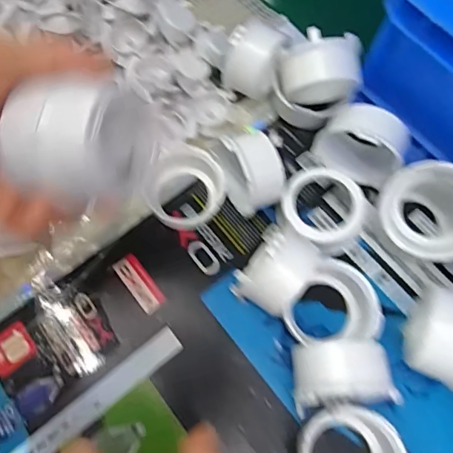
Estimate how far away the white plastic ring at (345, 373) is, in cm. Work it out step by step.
Edge pixels: (293, 392), (398, 392)
True size ≈ 5.8 cm
Size in the image = 398 - 293 = 105 px
Focal length ≈ 460 px
Depth = focal length · true size / size in the image = 460 · 5.8 / 105 = 25.4 cm
